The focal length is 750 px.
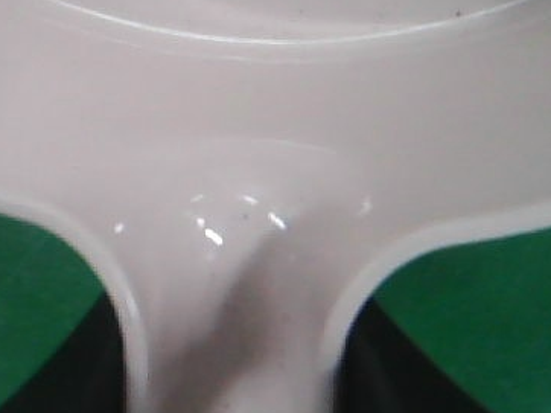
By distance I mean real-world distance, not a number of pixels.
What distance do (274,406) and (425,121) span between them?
0.184 feet

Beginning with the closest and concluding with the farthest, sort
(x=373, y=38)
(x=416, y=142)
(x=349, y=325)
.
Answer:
1. (x=349, y=325)
2. (x=416, y=142)
3. (x=373, y=38)

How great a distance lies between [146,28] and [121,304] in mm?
70

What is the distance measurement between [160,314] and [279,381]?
21 mm

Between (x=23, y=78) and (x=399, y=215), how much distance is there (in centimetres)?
6.6

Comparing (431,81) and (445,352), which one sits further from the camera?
(445,352)

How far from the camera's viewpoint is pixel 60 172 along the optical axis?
0.114 meters

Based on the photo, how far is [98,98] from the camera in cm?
13.5

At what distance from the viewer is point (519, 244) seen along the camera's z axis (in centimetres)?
20.6

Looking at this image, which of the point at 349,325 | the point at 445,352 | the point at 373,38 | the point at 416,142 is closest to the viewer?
the point at 349,325

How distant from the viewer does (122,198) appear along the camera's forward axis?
0.114 metres

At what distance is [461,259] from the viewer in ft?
0.681

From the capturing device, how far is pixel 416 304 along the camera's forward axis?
0.216 metres

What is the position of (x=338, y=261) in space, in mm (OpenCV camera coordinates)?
(9, 7, 105)

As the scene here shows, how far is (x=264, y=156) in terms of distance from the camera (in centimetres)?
11.9

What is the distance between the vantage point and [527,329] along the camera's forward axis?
217mm

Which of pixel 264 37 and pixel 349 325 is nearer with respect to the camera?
pixel 349 325

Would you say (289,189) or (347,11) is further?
(347,11)

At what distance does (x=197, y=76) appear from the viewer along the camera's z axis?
142 millimetres

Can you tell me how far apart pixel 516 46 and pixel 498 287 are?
104 mm

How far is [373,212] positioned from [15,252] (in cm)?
14.1

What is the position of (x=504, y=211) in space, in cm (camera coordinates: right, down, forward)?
(3.4, 0.1, 11.7)

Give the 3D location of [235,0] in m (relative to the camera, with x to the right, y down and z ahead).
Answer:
(-0.008, -0.041, 0.146)
